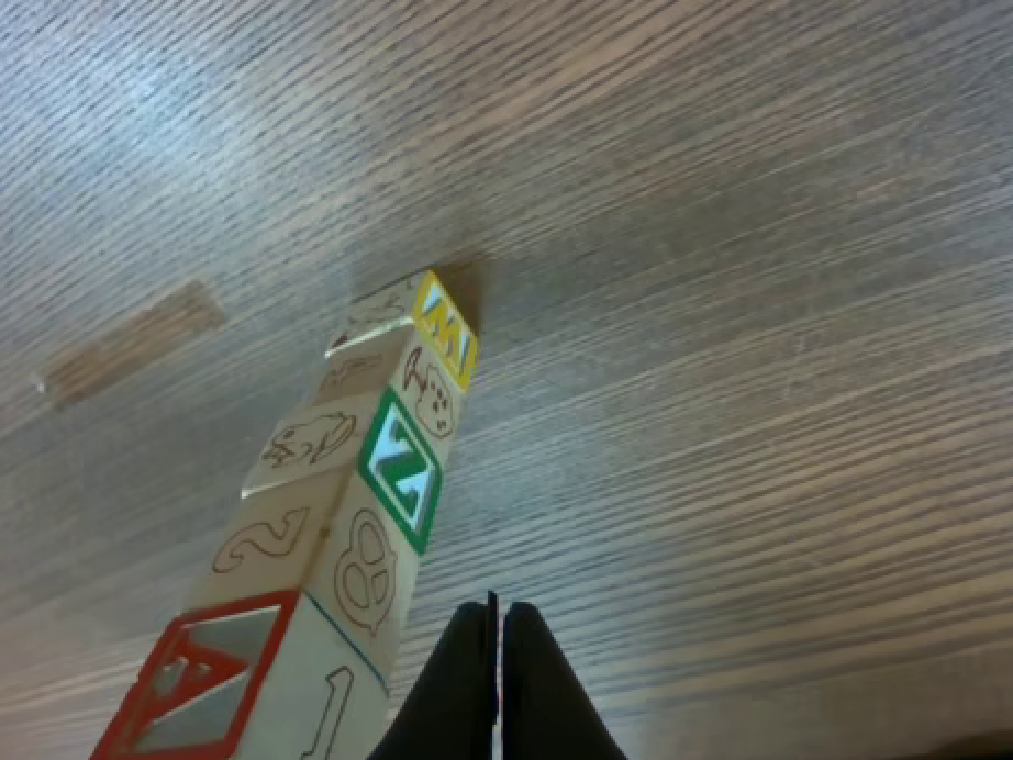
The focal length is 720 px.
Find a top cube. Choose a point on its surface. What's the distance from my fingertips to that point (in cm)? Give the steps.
Where the fingertips would meet: pixel (497, 635), depth ≈ 9.5 cm
Top cube: pixel (414, 302), depth ≈ 20.3 cm
Ahead = object depth − fingertip depth = 20.3 − 9.5 = 10.8 cm
Right of the fingertips ≈ -2.4 cm
Down from the fingertips ≈ -5.5 cm
Straight-line distance = √(ahead² + right² + down²) = √(10.8² + (-2.4)² + (-5.5)²) = 12.4 cm
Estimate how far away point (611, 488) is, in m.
0.260
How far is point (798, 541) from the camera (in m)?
0.264
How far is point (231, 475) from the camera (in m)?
0.279
